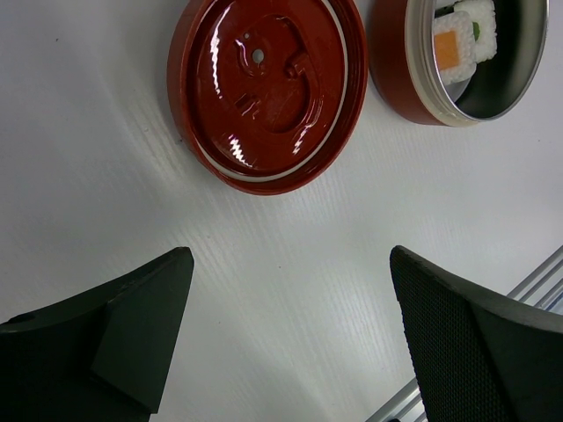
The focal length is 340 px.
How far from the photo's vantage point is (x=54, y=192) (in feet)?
0.542

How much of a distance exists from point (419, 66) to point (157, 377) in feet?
0.670

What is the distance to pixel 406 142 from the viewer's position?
0.265 metres

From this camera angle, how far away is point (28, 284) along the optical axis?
6.64 inches

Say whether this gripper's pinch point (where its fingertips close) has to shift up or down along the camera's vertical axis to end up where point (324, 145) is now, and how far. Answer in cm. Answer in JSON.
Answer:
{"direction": "up", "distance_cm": 6.1}

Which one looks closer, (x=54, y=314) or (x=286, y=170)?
(x=54, y=314)

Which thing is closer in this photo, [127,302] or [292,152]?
[127,302]

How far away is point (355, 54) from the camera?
0.654ft

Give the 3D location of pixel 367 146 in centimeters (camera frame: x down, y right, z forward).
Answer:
(-4.7, 5.9, 24.7)

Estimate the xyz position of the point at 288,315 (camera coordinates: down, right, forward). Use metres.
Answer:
(0.075, 0.002, 0.249)

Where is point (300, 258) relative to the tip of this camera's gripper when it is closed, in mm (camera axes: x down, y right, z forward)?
(14, 9, 93)

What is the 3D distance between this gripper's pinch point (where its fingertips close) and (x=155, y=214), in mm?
86

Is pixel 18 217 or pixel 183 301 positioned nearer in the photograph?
pixel 183 301

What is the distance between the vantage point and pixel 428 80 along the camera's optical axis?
0.201 meters

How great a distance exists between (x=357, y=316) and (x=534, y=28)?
244 mm

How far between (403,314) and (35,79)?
0.614ft

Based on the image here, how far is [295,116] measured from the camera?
19.9cm

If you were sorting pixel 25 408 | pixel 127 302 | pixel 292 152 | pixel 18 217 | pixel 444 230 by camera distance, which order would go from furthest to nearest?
pixel 444 230
pixel 292 152
pixel 18 217
pixel 127 302
pixel 25 408

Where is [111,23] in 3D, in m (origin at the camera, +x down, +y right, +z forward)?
(-0.089, -0.083, 0.161)

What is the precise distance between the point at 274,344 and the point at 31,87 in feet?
0.683

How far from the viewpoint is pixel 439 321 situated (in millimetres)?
99

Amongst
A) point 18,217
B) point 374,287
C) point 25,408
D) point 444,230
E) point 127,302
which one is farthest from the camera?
point 444,230

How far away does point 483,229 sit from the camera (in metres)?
0.337

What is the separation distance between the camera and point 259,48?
0.563 feet

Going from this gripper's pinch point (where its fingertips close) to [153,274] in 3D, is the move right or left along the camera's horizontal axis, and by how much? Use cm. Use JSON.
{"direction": "left", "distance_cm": 4.4}

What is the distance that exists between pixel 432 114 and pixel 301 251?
0.125 meters

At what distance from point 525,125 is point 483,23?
0.484ft
